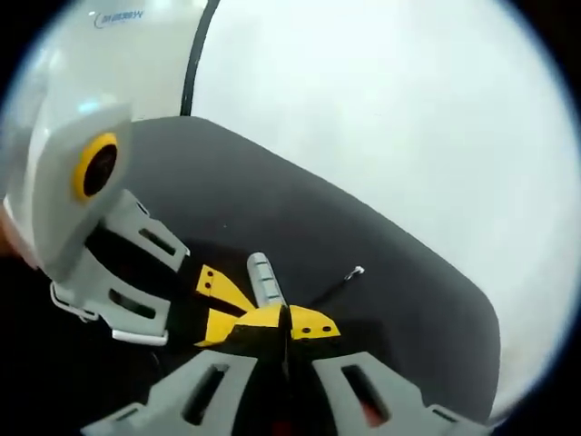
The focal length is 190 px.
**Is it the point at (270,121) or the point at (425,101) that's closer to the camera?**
the point at (425,101)

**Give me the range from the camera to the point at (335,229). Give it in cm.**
24.4 centimetres

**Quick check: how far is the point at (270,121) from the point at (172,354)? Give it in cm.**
47.7 centimetres

